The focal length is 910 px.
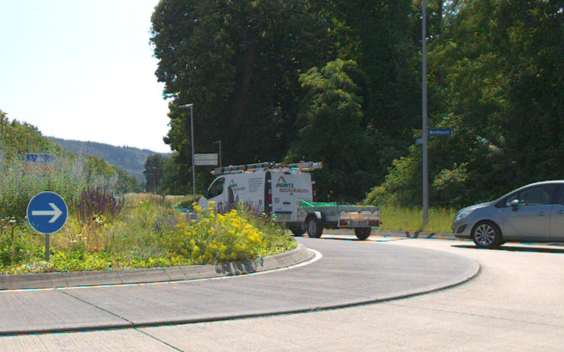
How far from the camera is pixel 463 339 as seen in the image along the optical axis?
8786mm

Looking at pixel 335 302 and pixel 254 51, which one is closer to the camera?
pixel 335 302

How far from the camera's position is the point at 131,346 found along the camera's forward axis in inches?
316

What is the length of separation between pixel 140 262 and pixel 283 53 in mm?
48119

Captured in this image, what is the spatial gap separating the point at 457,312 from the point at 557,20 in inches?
1140

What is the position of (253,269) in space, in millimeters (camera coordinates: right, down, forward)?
(-442, 1371, 13995)

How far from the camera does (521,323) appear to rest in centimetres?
973

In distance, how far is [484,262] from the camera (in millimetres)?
16767

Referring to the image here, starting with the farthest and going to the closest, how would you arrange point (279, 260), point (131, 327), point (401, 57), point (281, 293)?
point (401, 57), point (279, 260), point (281, 293), point (131, 327)

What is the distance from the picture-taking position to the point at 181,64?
5877cm

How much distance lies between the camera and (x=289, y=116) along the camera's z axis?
198 feet

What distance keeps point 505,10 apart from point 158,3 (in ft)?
98.7

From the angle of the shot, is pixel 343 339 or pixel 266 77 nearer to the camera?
pixel 343 339

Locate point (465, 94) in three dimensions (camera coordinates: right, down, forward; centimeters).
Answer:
(873, -373, 4463)

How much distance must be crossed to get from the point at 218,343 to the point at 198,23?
50.7 m

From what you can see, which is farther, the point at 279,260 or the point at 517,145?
the point at 517,145

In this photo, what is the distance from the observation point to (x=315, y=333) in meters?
8.92

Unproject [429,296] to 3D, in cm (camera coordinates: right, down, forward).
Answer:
(185, 146, 1171)

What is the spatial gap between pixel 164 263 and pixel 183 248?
39.3 inches

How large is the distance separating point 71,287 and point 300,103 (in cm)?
4360

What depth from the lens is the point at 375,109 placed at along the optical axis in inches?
2373

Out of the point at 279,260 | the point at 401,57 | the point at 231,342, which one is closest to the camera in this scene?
the point at 231,342

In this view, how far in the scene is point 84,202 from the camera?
16.2 m
